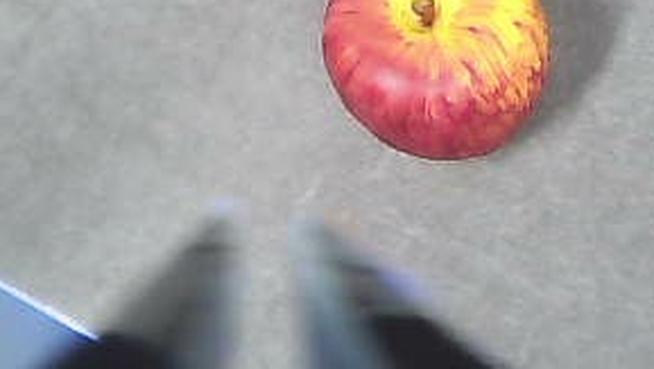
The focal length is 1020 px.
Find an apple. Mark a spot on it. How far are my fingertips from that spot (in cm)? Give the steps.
Where the fingertips would meet: pixel (268, 236), depth ≈ 13.4 cm
Apple: pixel (435, 30), depth ≈ 30.7 cm
Forward = object depth - fingertip depth = 30.7 - 13.4 = 17.3 cm
Right of the fingertips ≈ 5.0 cm
Down from the fingertips ≈ -2.9 cm
Total distance = sqrt(forward^2 + right^2 + down^2) = sqrt(17.3^2 + 5.0^2 + (-2.9)^2) = 18.2 cm
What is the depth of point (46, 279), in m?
0.386
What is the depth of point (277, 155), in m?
0.377
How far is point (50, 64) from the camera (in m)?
0.421
